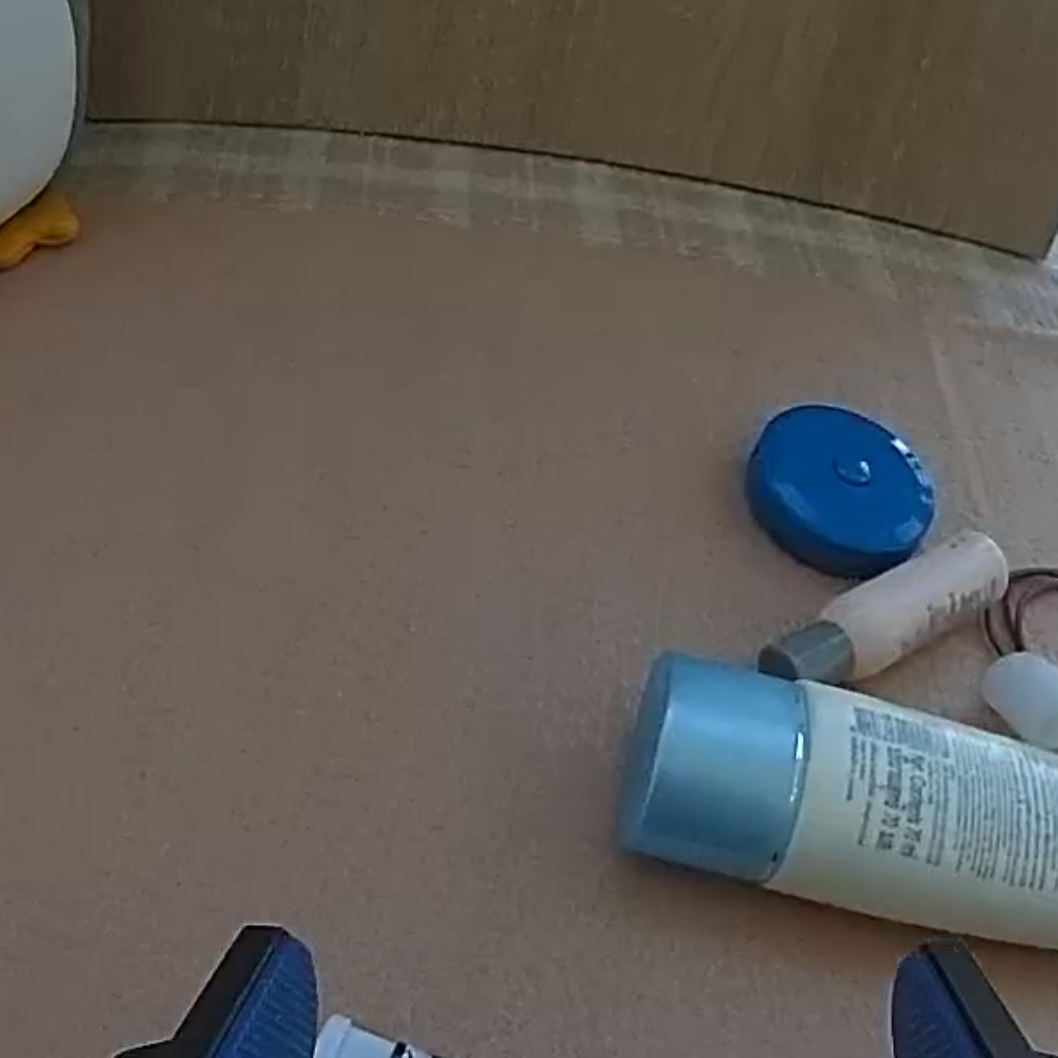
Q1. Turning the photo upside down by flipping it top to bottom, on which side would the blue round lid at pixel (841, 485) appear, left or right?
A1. right

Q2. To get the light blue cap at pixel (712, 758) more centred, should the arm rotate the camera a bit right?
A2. yes

